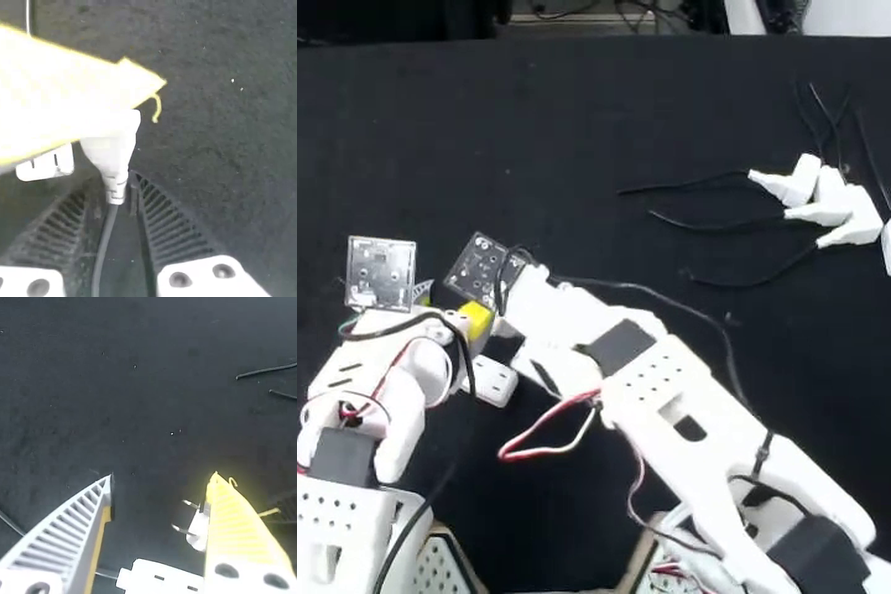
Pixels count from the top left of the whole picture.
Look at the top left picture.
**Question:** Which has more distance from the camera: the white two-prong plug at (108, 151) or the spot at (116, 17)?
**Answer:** the spot at (116, 17)

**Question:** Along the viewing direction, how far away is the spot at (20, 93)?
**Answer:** 4.3 cm

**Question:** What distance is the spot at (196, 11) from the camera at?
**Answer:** 18.6 cm

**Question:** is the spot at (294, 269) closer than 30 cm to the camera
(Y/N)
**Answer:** Y

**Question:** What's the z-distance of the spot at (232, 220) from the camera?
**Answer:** 19.3 cm

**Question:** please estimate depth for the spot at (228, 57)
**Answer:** 19.2 cm

